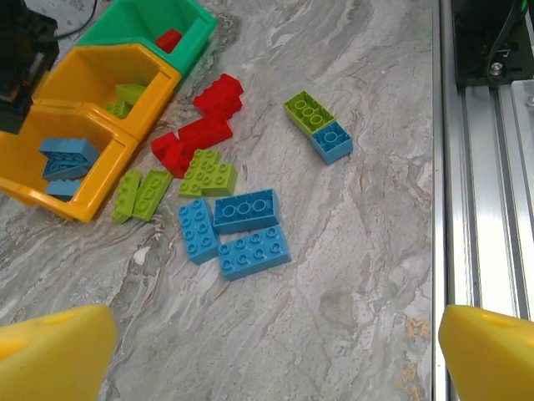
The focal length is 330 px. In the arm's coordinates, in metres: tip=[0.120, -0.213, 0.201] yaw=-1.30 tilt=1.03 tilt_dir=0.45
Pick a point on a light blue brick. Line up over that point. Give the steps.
Light blue brick: at (260, 251)
Spot straight below the gripper: (350, 373)
Error right in the image ≈ -0.066 m
Error up in the image ≈ 0.100 m
Image right, in the arm's axes = (cos(yaw), sin(yaw)) = (cos(-1.30), sin(-1.30)) = (0.267, -0.964)
Image up, in the arm's axes = (-sin(yaw), cos(yaw)) = (0.964, 0.267)
Move = error right * image right + error up * image up = -0.066 * (0.267, -0.964) + 0.100 * (0.964, 0.267) = (0.079, 0.090) m
Target = tip + move = (0.120, -0.213) + (0.079, 0.090) = (0.199, -0.123) m
Distance to move = sqrt(0.079^2 + 0.090^2) = 0.120 m
Lined up to begin with (within 0.02 m)? 0.120 >= 0.02, so no
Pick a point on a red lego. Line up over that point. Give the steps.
Red lego: at (210, 129)
Spot straight below the gripper: (350, 373)
Error right in the image ≈ -0.132 m
Error up in the image ≈ 0.266 m
Image right, in the arm's axes = (cos(yaw), sin(yaw)) = (cos(-1.30), sin(-1.30)) = (0.267, -0.964)
Image up, in the arm's axes = (-sin(yaw), cos(yaw)) = (0.964, 0.267)
Move = error right * image right + error up * image up = -0.132 * (0.267, -0.964) + 0.266 * (0.964, 0.267) = (0.221, 0.198) m
Target = tip + move = (0.120, -0.213) + (0.221, 0.198) = (0.341, -0.015) m
Distance to move = sqrt(0.221^2 + 0.198^2) = 0.297 m
Lined up to begin with (within 0.02 m)? 0.297 >= 0.02, so no
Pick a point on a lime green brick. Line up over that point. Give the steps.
Lime green brick: at (128, 184)
Spot straight below the gripper: (350, 373)
Error right in the image ≈ -0.233 m
Error up in the image ≈ 0.205 m
Image right, in the arm's axes = (cos(yaw), sin(yaw)) = (cos(-1.30), sin(-1.30)) = (0.267, -0.964)
Image up, in the arm's axes = (-sin(yaw), cos(yaw)) = (0.964, 0.267)
Move = error right * image right + error up * image up = -0.233 * (0.267, -0.964) + 0.205 * (0.964, 0.267) = (0.135, 0.279) m
Target = tip + move = (0.120, -0.213) + (0.135, 0.279) = (0.255, 0.066) m
Distance to move = sqrt(0.135^2 + 0.279^2) = 0.310 m
Lined up to begin with (within 0.02 m)? 0.310 >= 0.02, so no
